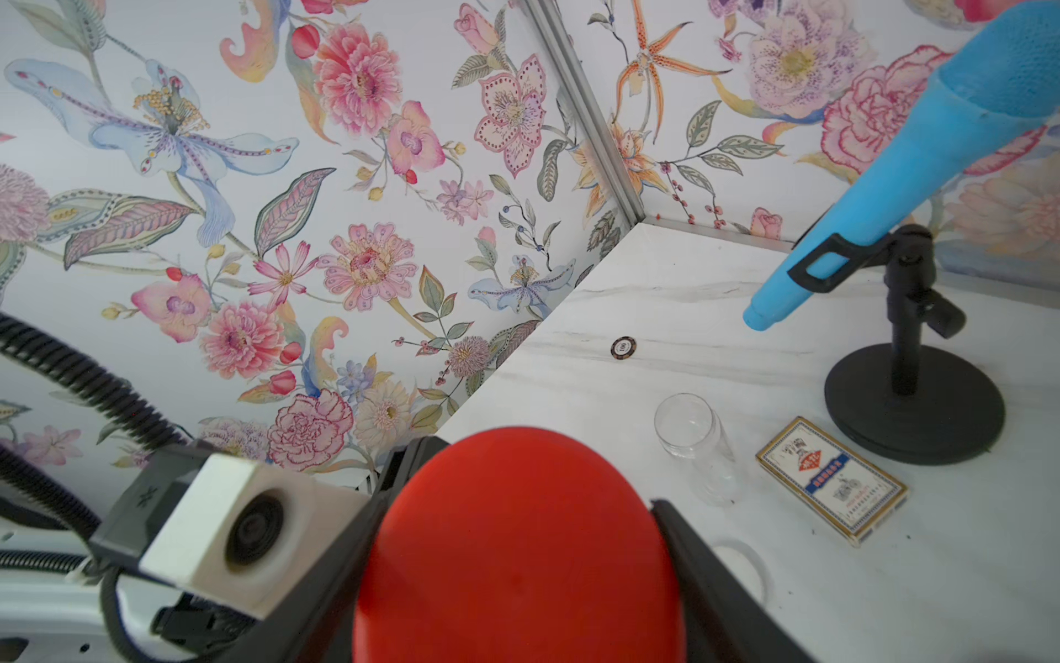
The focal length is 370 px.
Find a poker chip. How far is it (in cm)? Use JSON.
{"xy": [624, 346], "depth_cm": 58.5}
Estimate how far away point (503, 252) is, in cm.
73.5
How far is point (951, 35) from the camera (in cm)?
29.1
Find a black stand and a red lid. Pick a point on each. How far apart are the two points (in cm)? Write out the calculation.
Black stand: pixel (914, 404), depth ≈ 32.6 cm
Red lid: pixel (520, 560), depth ≈ 7.3 cm
Gap in the image plane ≈ 35.0 cm
Depth gap = 32.6 − 7.3 = 25.3 cm
Straight-line distance = √(gap in the image plane² + depth gap²) = √(35.0² + 25.3²) = 43.2 cm
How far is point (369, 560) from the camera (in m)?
0.081
